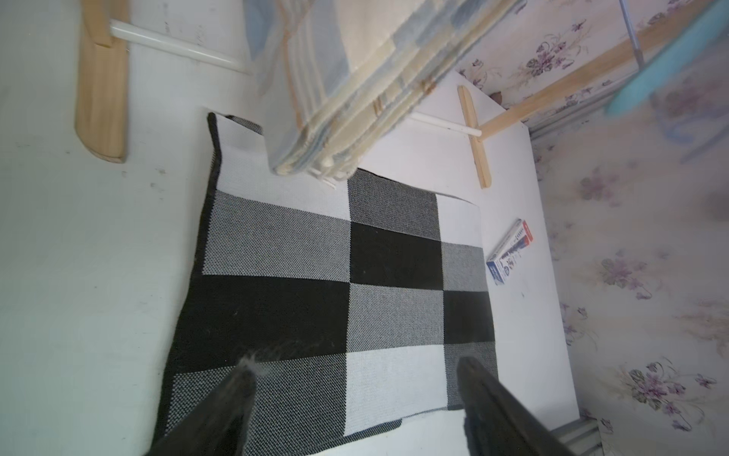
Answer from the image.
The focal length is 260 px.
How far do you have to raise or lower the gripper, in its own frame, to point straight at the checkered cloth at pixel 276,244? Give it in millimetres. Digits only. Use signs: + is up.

-51

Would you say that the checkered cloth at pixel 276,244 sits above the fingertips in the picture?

yes

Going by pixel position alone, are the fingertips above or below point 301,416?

above

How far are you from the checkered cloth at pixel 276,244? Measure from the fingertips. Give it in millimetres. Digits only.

199

